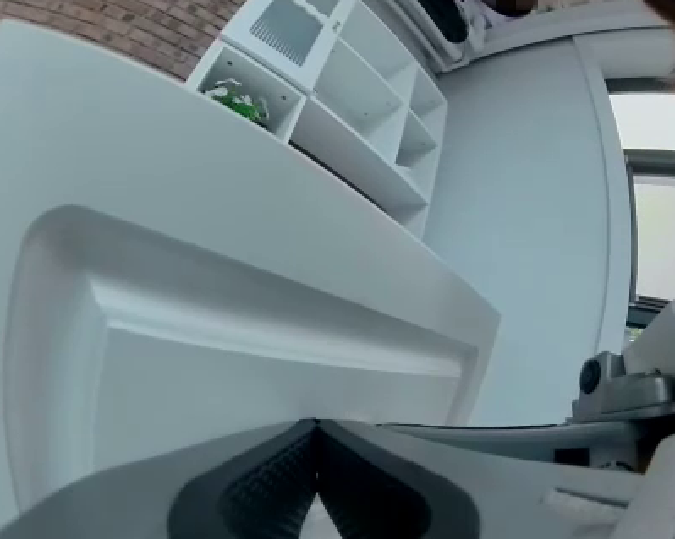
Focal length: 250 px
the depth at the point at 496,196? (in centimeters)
About 128.4cm.
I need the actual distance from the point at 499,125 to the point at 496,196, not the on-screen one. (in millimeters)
Somewhere around 522mm.
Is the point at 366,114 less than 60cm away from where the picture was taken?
no
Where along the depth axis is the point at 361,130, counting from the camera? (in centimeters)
Roughly 115.1cm from the viewpoint.
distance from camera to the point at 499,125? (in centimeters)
The camera is 137.2cm from the point at 499,125.
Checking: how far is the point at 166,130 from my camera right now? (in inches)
I'd estimate 2.9in.
